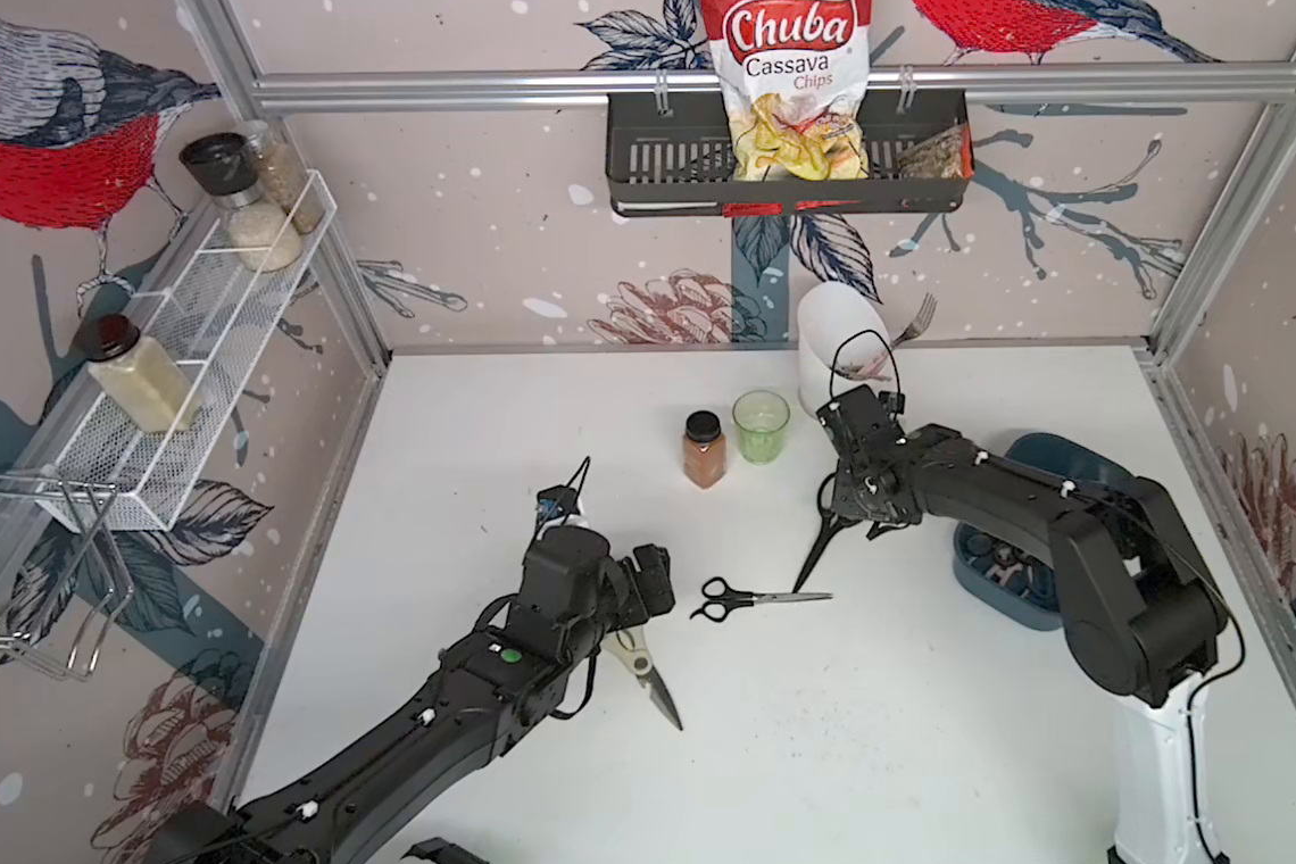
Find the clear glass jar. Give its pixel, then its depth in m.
(282, 169), 0.863 m
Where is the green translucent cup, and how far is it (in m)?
(761, 417), 1.090 m
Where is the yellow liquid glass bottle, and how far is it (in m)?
(140, 375), 0.673 m
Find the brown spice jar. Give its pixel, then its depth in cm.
(705, 439), 100.5 cm
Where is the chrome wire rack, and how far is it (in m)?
(42, 574), 0.700 m
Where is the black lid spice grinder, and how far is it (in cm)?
(225, 167), 78.7 cm
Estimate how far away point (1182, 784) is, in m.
0.602
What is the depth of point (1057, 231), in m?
1.159
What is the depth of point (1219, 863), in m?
0.642
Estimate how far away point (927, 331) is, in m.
1.056
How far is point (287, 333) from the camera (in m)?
1.062
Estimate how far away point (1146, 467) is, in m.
1.084
